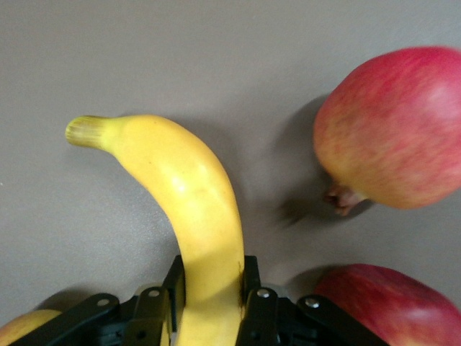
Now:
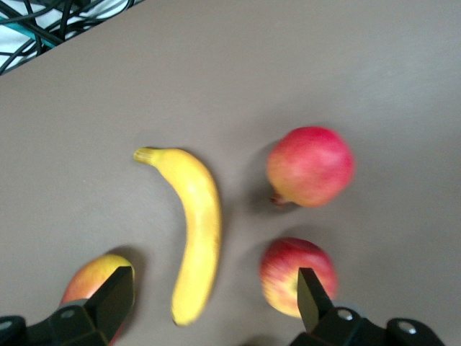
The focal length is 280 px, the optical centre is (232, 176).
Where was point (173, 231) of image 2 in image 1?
[153, 260]
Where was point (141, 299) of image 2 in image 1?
out of view
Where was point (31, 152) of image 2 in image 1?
out of view
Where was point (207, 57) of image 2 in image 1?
out of view
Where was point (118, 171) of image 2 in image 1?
[58, 163]
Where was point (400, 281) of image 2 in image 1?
out of view
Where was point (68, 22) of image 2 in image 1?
out of view
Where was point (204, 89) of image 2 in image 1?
[194, 17]
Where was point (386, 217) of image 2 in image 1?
out of view
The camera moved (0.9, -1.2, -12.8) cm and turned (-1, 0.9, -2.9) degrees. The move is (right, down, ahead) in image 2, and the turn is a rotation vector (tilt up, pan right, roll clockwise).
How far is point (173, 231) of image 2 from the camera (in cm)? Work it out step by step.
Same point in image 1: (153, 260)
Lens distortion: small
With the camera's turn undone = (153, 260) rotated by (1, -0.9, 2.9) degrees = (145, 251)
Parallax in x = 145 - 173 = -28 px
Pixels from centre = 145 - 232 = -87 px
Depth = (focal length * move right - pixels from centre * move ahead) / parallax = (280 * 0.9 - (-87) * (-12.8)) / (-28) = (252 - 1113.6) / (-28) = -861.6 / (-28) = 30.8 cm
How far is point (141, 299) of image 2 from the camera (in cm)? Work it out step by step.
Same point in image 1: out of view, so can't triangulate
Depth ≈ 31.5 cm
